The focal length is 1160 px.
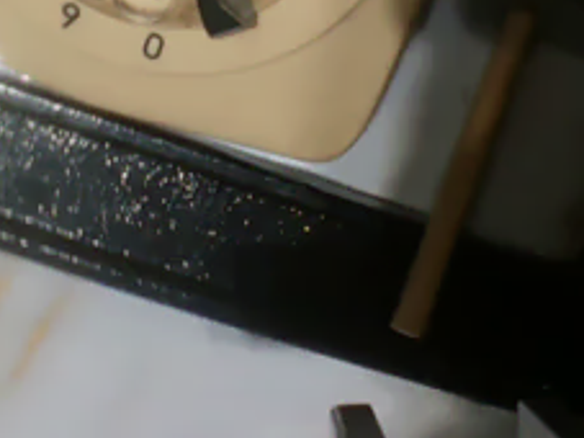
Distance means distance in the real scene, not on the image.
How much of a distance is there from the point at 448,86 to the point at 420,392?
0.082 m

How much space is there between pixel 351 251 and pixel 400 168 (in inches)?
1.04

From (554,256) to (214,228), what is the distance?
3.53 inches

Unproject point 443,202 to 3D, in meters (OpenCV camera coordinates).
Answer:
(0.039, -0.004, 0.301)

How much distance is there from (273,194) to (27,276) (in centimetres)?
6.9

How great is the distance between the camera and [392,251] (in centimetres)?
30.2

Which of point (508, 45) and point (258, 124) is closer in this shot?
point (258, 124)

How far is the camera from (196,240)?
0.298 metres

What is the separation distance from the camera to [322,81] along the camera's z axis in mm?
256

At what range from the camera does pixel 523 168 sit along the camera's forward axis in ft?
1.024

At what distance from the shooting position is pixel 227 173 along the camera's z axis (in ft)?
0.973

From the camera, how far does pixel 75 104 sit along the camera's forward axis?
286 mm

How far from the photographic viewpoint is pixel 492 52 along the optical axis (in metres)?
0.307

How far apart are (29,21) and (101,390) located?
0.109 metres

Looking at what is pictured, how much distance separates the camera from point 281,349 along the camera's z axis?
1.023 feet

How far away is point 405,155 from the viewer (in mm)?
309

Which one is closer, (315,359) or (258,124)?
(258,124)

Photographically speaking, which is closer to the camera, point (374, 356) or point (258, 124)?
point (258, 124)

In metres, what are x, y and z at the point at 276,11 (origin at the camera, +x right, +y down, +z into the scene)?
(-0.003, -0.044, 0.243)

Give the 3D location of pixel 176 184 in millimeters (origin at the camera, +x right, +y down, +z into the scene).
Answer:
(-30, -9, 296)
